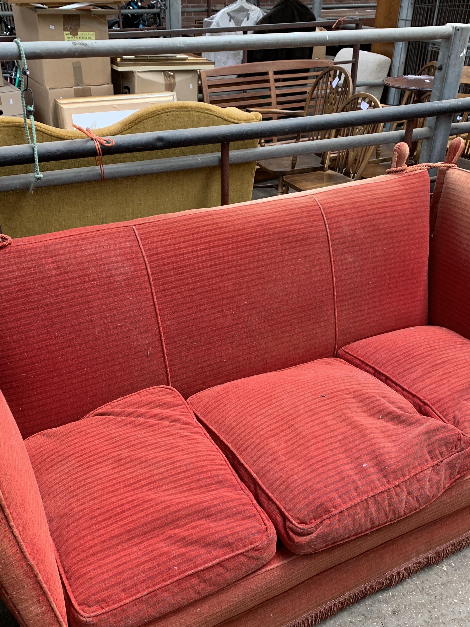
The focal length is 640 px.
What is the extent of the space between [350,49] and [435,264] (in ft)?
15.5

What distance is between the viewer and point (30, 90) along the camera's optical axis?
8.54 feet

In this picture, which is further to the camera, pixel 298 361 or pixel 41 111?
pixel 41 111

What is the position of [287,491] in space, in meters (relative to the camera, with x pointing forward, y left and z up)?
(1.31, -0.11, -0.37)

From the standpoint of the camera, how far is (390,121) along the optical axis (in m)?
2.14

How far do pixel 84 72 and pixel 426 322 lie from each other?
1.57 meters

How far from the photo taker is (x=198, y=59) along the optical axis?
9.75 ft

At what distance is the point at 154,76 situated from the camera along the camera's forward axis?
275 cm

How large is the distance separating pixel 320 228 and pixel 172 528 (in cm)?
94

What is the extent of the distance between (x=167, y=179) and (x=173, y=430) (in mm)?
871

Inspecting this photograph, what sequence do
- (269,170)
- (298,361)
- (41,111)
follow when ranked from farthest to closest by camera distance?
1. (269,170)
2. (41,111)
3. (298,361)

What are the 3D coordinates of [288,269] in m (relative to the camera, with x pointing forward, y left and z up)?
(1.74, -0.14, 0.12)

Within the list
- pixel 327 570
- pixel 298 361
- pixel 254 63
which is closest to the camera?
pixel 327 570

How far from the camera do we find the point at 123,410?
60.0 inches

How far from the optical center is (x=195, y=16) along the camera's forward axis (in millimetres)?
7928

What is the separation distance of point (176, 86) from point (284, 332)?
153 centimetres

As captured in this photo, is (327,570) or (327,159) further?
(327,159)

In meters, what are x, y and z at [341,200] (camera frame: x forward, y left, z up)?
(1.84, -0.30, 0.32)

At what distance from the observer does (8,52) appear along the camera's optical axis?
1.58m

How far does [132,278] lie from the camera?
1.54 meters

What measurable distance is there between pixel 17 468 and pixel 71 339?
1.58 ft

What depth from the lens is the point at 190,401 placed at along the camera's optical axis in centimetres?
162

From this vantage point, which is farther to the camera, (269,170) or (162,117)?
(269,170)
